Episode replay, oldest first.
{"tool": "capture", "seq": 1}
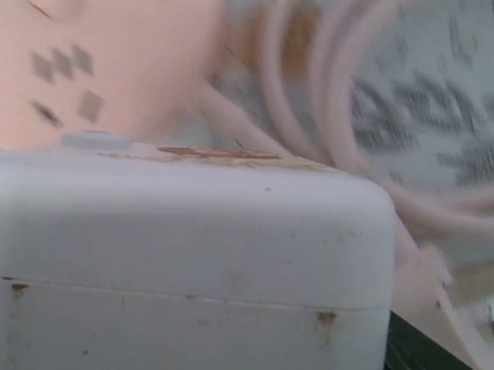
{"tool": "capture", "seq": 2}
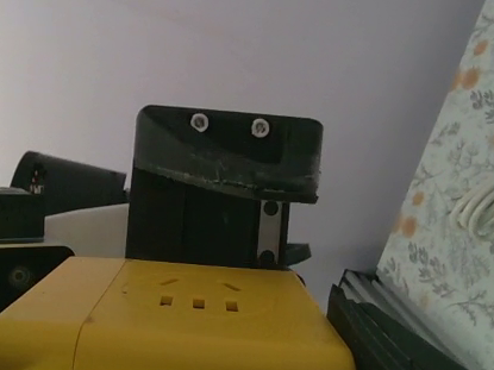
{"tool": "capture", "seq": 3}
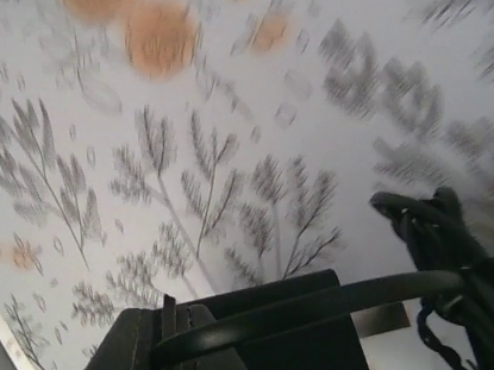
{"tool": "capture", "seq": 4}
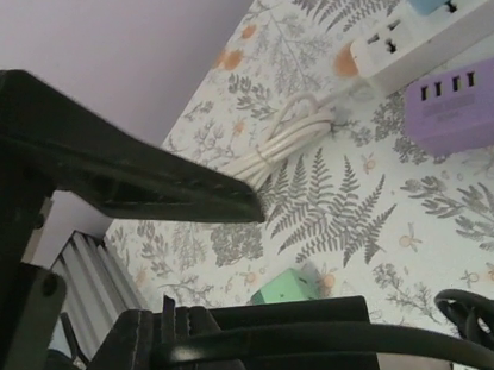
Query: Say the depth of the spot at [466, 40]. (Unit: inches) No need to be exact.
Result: 16 inches.
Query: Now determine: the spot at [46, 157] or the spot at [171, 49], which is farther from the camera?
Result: The spot at [171, 49].
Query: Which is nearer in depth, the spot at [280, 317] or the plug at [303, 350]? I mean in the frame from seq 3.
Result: The spot at [280, 317].
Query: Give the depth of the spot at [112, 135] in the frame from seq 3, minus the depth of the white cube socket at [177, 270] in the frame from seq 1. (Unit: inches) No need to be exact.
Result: 5 inches.
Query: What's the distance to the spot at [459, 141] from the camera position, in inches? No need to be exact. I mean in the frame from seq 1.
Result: 7 inches.
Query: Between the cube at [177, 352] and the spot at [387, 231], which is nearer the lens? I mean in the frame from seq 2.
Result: The cube at [177, 352].
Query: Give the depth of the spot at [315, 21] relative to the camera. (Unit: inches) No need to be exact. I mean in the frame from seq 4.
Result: 22 inches.
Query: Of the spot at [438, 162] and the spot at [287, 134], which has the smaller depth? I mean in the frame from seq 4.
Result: The spot at [438, 162].
